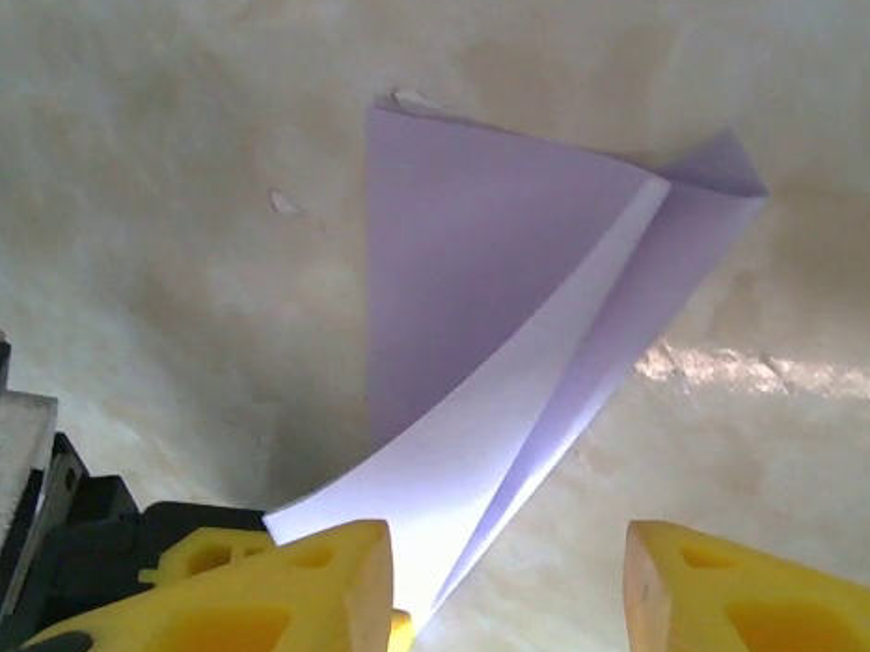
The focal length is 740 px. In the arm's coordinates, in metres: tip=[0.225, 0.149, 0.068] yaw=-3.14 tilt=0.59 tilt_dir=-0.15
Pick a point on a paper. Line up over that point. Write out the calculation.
Paper: pixel (531, 261)
Going straight down, the gripper lands at: (680, 370)
Offset right in the image ≈ -0.033 m
Offset up in the image ≈ 0.016 m
Image right, in the arm's axes = (cos(yaw), sin(yaw)) = (cos(-3.14), sin(-3.14)) = (-1.000, -0.002)
Image up, in the arm's axes = (-sin(yaw), cos(yaw)) = (0.002, -1.000)
Move = offset right × image right + offset up × image up = -0.033 × (-1.000, -0.002) + 0.016 × (0.002, -1.000) = (0.033, -0.016) m
New position = tip + move = (0.225, 0.149) + (0.033, -0.016) = (0.258, 0.133) m
Distance to move = √(0.033² + (-0.016)²) = 0.037 m
Lined up before moving (within 0.02 m)? 0.037 ≥ 0.02, so no
